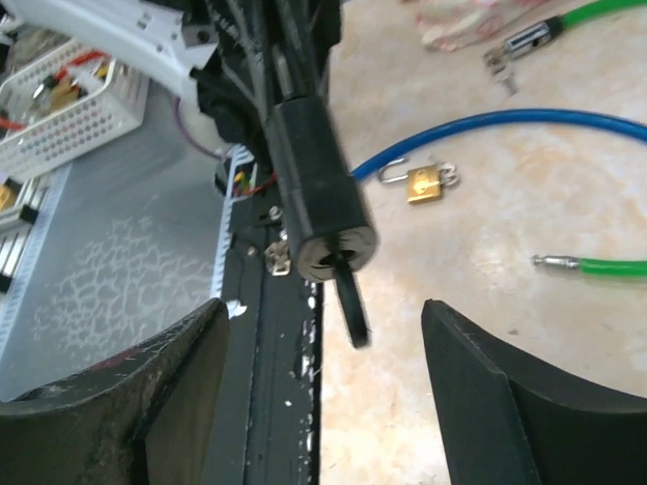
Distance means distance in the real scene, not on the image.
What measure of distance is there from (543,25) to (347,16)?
284mm

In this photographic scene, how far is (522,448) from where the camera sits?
7.1cm

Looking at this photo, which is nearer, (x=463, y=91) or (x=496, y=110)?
(x=496, y=110)

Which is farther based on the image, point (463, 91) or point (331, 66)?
point (331, 66)

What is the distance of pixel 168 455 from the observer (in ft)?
0.306

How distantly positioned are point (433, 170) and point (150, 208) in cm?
38.6

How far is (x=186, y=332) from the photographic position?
0.364ft

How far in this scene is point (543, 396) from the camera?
0.229 feet

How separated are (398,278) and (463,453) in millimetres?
308

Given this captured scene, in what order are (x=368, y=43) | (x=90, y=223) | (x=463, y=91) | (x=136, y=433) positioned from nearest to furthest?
(x=136, y=433) < (x=463, y=91) < (x=368, y=43) < (x=90, y=223)

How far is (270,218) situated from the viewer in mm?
496

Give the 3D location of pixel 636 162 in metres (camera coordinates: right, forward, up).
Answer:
(0.257, 0.356, 0.066)

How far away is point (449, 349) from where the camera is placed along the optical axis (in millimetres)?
115

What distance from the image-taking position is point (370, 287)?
0.416 metres

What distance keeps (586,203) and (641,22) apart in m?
0.206

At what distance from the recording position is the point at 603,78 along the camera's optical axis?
405 millimetres

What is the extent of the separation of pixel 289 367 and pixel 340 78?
1.202 feet

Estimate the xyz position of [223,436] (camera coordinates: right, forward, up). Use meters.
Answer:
(-0.090, 0.405, -0.175)

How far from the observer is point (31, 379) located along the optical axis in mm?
560

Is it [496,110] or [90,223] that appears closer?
[496,110]

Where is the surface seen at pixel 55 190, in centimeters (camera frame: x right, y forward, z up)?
(-44.1, 75.2, 8.6)

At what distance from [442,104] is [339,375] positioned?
0.988 ft

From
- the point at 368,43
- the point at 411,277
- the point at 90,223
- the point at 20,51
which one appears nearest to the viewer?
the point at 411,277
